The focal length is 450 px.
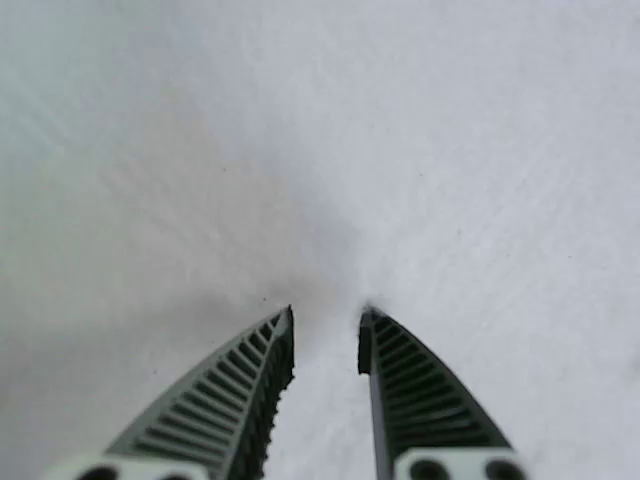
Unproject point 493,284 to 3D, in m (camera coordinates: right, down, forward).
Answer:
(0.055, 0.014, 0.144)

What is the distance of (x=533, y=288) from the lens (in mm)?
144

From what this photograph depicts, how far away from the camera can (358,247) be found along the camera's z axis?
0.142 meters

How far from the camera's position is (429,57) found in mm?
147

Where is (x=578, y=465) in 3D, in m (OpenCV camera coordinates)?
(0.081, 0.071, 0.142)

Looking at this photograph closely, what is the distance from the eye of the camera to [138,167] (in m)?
0.141

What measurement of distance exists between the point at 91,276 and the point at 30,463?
0.059 m

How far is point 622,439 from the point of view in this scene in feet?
0.469

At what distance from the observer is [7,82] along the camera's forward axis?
5.53 inches

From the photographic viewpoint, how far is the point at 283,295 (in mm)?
140

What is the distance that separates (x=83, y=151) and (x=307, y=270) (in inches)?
3.08

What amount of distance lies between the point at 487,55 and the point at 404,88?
30 mm

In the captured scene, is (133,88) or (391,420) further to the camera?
(133,88)

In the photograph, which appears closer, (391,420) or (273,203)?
(391,420)

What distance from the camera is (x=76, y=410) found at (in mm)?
136

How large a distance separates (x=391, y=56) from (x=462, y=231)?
0.061 meters

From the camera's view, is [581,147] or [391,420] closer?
[391,420]

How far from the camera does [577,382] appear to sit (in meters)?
0.143

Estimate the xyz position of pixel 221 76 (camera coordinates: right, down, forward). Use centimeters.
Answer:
(-3.2, -5.2, 14.3)

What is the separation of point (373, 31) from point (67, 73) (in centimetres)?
9.7

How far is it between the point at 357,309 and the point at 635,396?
94mm
